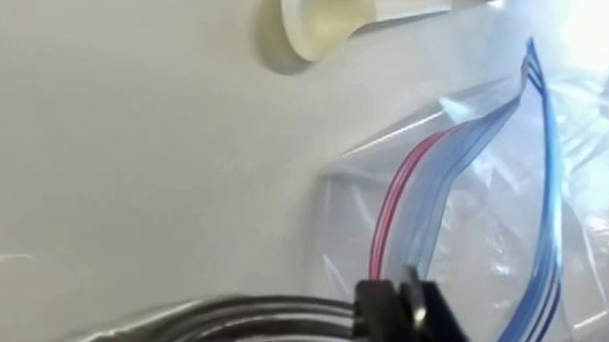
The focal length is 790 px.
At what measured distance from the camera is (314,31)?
341 mm

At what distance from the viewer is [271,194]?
33.4 cm

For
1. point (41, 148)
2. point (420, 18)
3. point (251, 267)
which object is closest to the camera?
point (41, 148)

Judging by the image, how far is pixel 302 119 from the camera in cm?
34.9

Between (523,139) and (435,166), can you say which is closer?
(435,166)

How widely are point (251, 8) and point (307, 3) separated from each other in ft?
0.089

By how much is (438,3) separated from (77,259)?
0.817 ft

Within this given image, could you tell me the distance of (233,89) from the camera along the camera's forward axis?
0.317 m

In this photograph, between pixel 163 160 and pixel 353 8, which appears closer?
pixel 163 160

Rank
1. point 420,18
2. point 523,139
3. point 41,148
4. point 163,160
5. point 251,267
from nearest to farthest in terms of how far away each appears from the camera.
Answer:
point 41,148, point 163,160, point 251,267, point 523,139, point 420,18

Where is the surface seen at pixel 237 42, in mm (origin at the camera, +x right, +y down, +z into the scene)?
(-27, -50, 319)

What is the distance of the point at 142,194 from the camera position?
28.2 cm

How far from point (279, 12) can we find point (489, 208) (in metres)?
0.120

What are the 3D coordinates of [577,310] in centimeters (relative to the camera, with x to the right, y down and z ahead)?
(11.1, 5.8, 33.1)

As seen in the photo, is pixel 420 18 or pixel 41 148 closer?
pixel 41 148

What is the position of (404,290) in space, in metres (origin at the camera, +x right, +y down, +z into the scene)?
(0.021, 0.025, 0.165)

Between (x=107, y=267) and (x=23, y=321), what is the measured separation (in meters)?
0.036

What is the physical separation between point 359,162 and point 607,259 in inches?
4.62

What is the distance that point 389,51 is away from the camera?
39.8 cm

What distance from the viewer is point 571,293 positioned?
1.097ft

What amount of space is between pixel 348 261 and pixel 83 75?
0.485 ft

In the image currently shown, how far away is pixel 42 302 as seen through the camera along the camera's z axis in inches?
9.87

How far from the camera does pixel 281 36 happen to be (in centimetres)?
33.8
